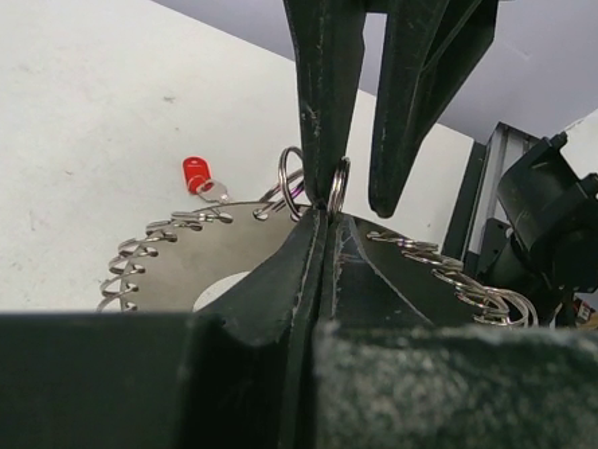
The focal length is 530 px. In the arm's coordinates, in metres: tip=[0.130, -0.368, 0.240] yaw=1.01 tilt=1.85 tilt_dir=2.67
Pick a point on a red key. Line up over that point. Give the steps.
Red key: pixel (196, 171)
Spot straight below the gripper: (330, 222)
Gap right in the picture ≈ -0.083 m
Gap up in the picture ≈ 0.271 m
Picture right, in the arm's axes = (cos(yaw), sin(yaw)) = (cos(1.01), sin(1.01)) = (0.532, 0.847)
Picture up, in the arm's axes = (-sin(yaw), cos(yaw)) = (-0.847, 0.532)
Move = gap right * picture right + gap up * picture up = -0.083 * (0.532, 0.847) + 0.271 * (-0.847, 0.532) = (-0.274, 0.074) m
New position = tip + move = (0.130, -0.368) + (-0.274, 0.074) = (-0.144, -0.294) m
Length of the move = sqrt((-0.274)^2 + 0.074^2) = 0.284 m
Lined up already (within 0.02 m)? 0.284 >= 0.02, so no
